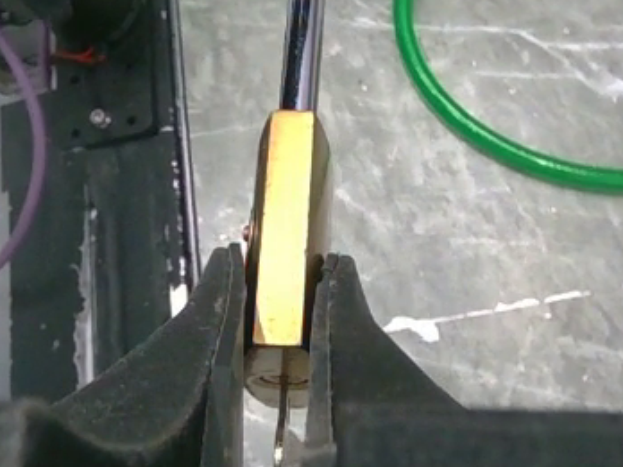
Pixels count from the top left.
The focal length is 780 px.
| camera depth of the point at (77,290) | 49 cm |
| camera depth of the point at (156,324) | 47 cm |
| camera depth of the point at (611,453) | 3 cm |
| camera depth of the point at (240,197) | 48 cm |
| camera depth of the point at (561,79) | 45 cm |
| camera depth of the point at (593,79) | 45 cm |
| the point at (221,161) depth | 49 cm |
